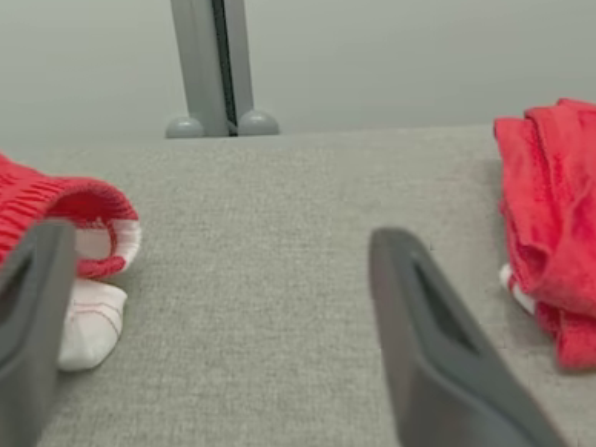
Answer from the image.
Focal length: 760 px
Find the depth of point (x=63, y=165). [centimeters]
39.6 cm
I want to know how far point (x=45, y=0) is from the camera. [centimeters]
64.9 cm
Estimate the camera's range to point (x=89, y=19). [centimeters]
65.8 cm
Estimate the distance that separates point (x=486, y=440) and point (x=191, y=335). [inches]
7.7 in
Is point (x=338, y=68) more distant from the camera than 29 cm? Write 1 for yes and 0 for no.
1
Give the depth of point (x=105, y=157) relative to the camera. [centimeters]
40.3 cm
